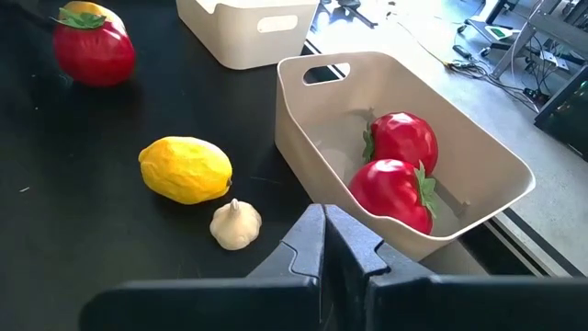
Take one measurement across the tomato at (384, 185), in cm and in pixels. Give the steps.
Actual size ≈ 5.8 cm
Edges: (355, 175), (433, 204)
Apparent size = √((433 − 355)² + (204 − 175)²) = 83 px
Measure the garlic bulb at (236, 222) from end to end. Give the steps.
Actual size ≈ 3.4 cm
Edges: (217, 239), (254, 208)
Apparent size = √((254 − 217)² + (239 − 208)²) = 48 px
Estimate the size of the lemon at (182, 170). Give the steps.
Actual size ≈ 6.5 cm
Edges: (141, 170), (231, 170)
Apparent size = 231 − 141 = 90 px
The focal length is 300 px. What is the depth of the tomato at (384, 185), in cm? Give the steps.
Depth = focal length × actual size / apparent size = 300 × 5.8 / 83 = 21.0 cm
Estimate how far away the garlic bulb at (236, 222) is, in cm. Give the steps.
Depth = focal length × actual size / apparent size = 300 × 3.4 / 48 = 21.2 cm
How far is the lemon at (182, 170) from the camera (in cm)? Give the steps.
Depth = focal length × actual size / apparent size = 300 × 6.5 / 90 = 21.7 cm
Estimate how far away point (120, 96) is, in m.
0.306
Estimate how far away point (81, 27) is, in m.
0.263
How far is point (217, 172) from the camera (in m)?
0.217
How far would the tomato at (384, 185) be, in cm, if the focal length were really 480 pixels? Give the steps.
Depth = focal length × actual size / apparent size = 480 × 5.8 / 83 = 33.5 cm
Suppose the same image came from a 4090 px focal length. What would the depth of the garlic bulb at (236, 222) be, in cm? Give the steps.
Depth = focal length × actual size / apparent size = 4090 × 3.4 / 48 = 289.7 cm
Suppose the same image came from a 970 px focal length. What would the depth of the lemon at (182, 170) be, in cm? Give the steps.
Depth = focal length × actual size / apparent size = 970 × 6.5 / 90 = 70.1 cm
